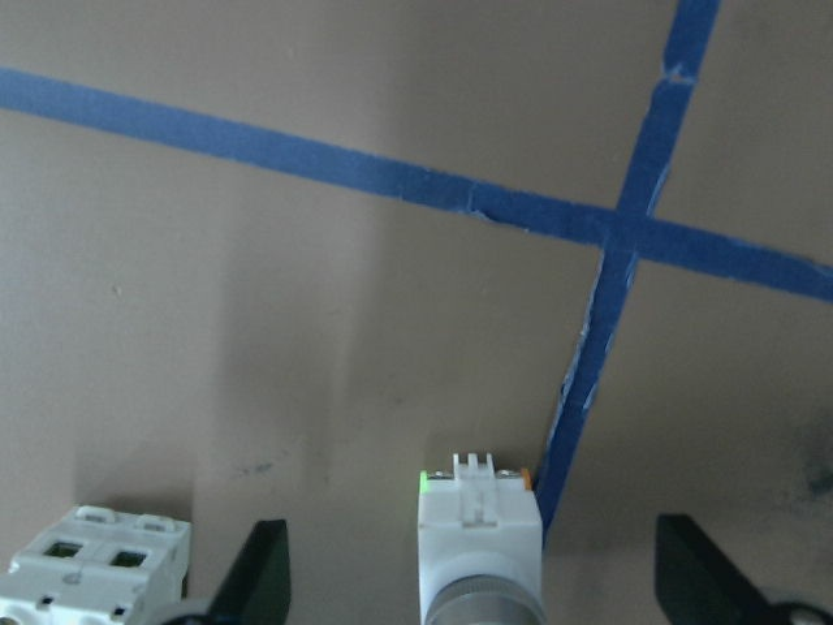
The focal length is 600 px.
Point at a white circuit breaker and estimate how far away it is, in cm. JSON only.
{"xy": [91, 564], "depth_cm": 15.6}
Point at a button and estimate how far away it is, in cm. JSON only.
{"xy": [478, 527], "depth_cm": 14.3}
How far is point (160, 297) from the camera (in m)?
0.166
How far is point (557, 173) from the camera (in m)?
0.157
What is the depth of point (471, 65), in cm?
15.0
